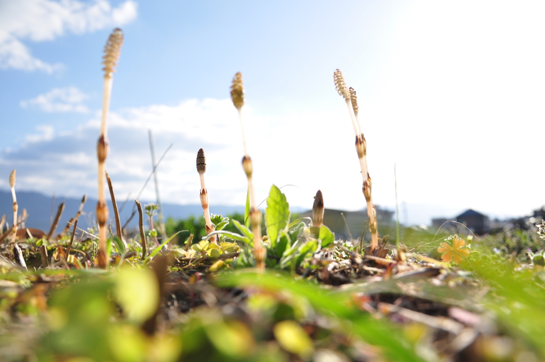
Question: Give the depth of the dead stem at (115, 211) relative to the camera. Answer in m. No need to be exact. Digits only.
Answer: 0.32

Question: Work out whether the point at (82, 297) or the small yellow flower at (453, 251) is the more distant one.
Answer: small yellow flower at (453, 251)

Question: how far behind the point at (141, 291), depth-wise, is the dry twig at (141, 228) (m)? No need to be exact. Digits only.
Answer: 0.14

